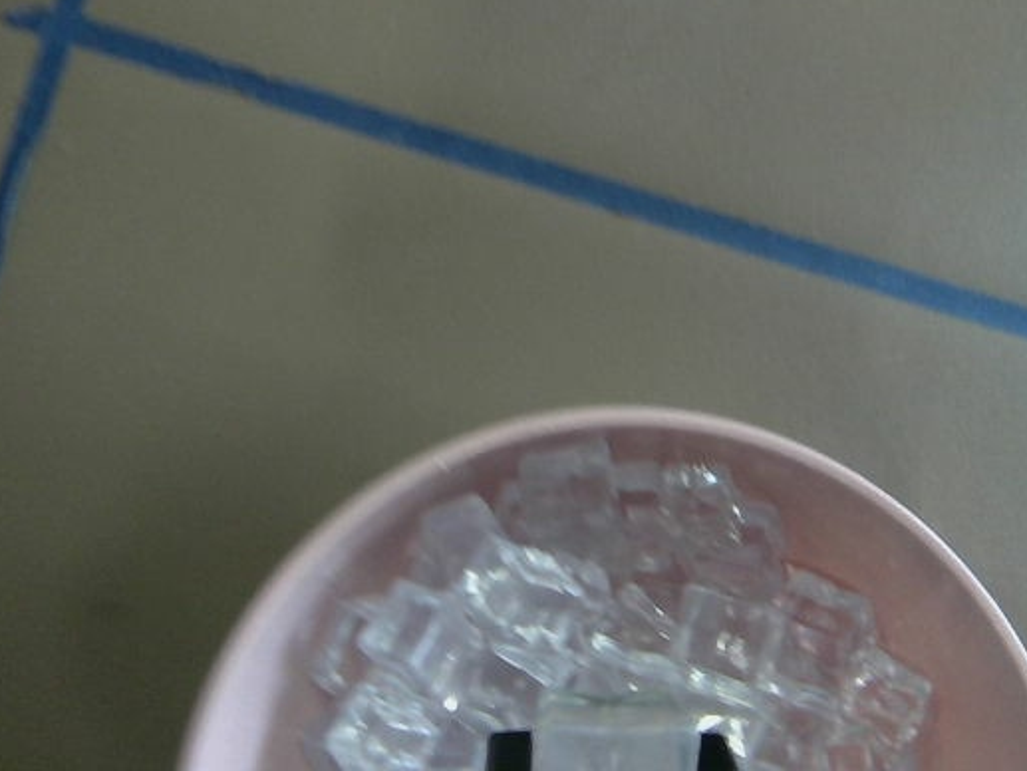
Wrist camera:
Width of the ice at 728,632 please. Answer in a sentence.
The ice at 728,632 has a width of 27 mm.

